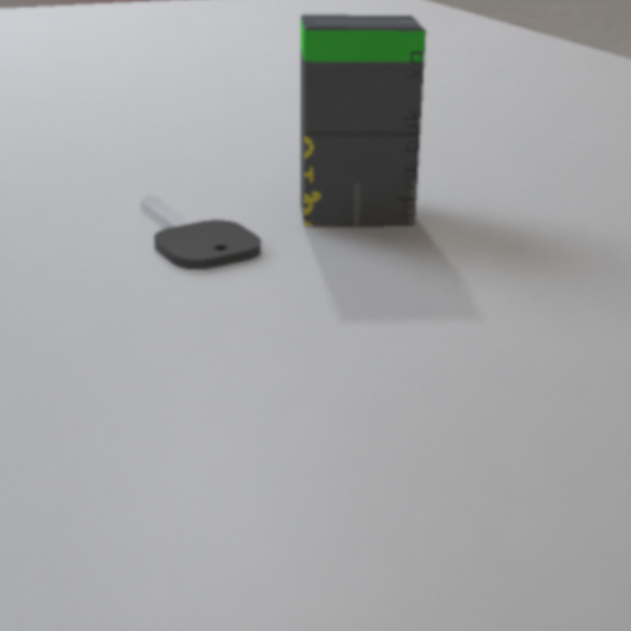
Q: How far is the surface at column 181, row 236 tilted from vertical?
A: approximately 88 deg
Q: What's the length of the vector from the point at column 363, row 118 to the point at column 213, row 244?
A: approximately 2 inches
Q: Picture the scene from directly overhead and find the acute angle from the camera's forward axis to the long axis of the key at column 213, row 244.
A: approximately 32 deg
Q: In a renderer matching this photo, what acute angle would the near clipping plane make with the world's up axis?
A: approximately 26 deg
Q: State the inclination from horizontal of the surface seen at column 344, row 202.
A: approximately 90 deg
